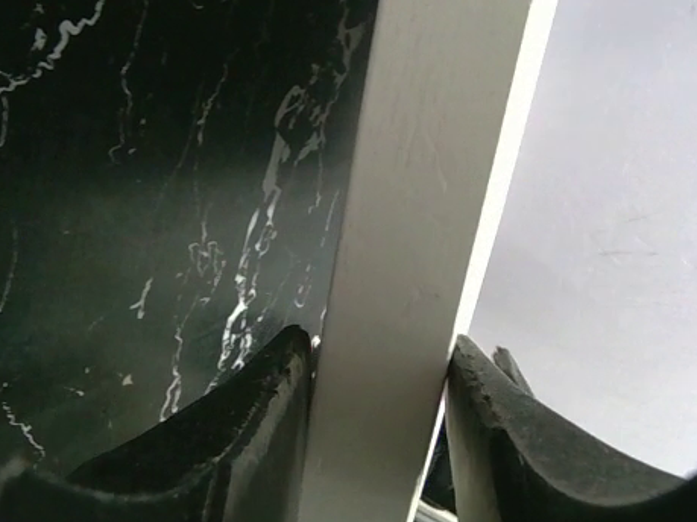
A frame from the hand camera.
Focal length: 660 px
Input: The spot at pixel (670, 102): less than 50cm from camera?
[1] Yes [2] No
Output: [2] No
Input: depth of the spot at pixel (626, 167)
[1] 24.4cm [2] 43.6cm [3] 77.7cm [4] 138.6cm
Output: [3] 77.7cm
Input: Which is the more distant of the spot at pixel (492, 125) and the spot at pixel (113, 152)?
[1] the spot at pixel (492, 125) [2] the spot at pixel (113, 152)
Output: [2] the spot at pixel (113, 152)
